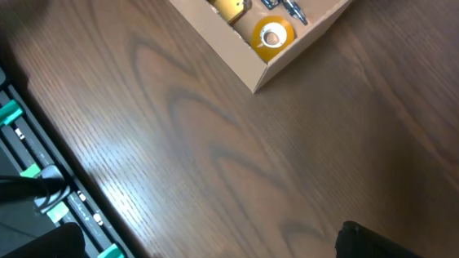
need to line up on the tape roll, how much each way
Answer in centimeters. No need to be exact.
9 cm right, then 6 cm up.
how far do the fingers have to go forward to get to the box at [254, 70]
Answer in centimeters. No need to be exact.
Roughly 23 cm.
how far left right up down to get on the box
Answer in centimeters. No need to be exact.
5 cm right, then 3 cm up.
